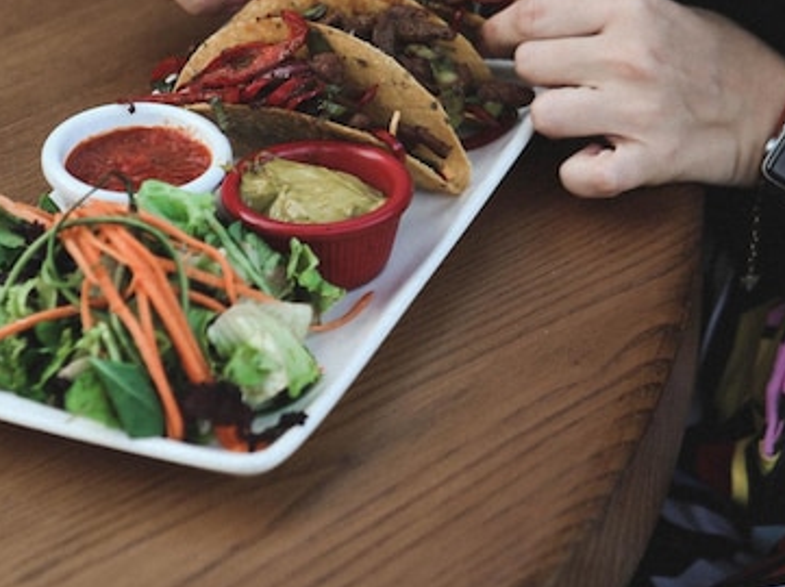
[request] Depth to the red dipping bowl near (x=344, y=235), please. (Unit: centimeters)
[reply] 83.5
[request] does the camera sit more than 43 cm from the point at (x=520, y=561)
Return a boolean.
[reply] true
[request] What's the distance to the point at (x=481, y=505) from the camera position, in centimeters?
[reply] 76.9
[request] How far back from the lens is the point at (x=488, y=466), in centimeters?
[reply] 78.2
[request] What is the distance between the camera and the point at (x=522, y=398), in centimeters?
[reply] 80.8
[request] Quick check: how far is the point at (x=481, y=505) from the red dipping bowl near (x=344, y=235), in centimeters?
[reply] 11.9
